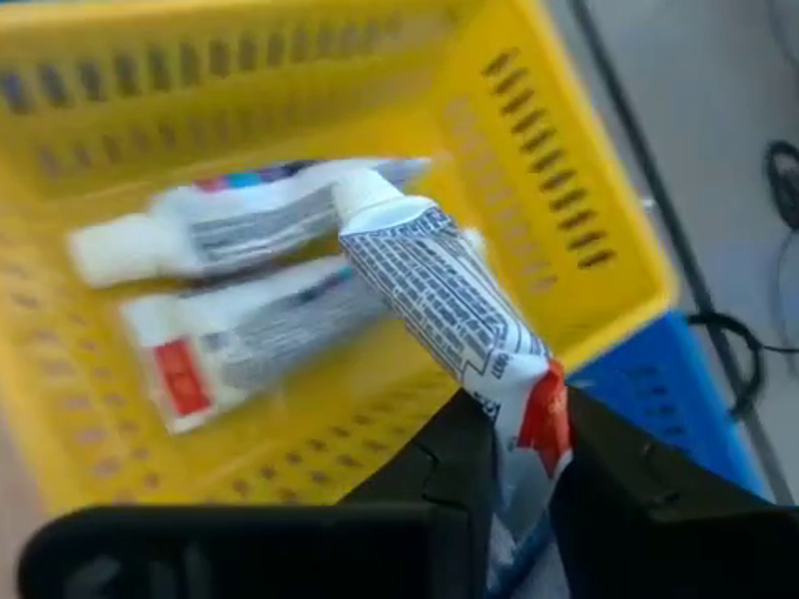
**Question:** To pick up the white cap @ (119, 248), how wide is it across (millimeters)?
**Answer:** Something like 16 millimetres.

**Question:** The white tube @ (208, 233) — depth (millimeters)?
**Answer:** About 144 millimetres from the camera.

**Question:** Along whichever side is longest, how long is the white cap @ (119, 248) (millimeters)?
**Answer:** Around 25 millimetres long.

